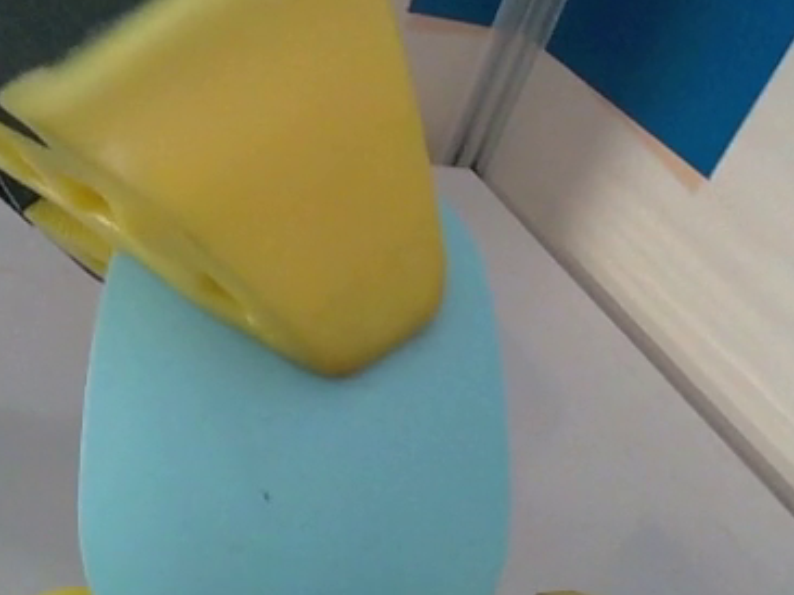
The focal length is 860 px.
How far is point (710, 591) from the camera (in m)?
0.49
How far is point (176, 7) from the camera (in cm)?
6.9
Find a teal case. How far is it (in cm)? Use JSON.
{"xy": [296, 533], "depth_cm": 7.8}
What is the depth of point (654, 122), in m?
0.72
